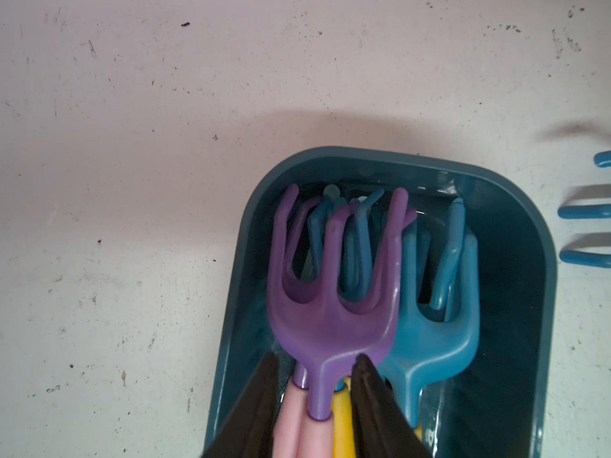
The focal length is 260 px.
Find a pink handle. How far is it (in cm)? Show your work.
Pixel: (318, 431)
Edge pixels: (300, 435), (333, 436)
Size in the image = √((333 - 300)² + (436 - 435)²) = 33 px
Physical size ≈ 1.8 cm
Depth = focal length · physical size / size in the image = 260 · 1.8 / 33 = 14.2 cm
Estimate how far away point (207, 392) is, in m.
0.201
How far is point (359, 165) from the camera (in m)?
0.147
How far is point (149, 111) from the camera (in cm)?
21.7
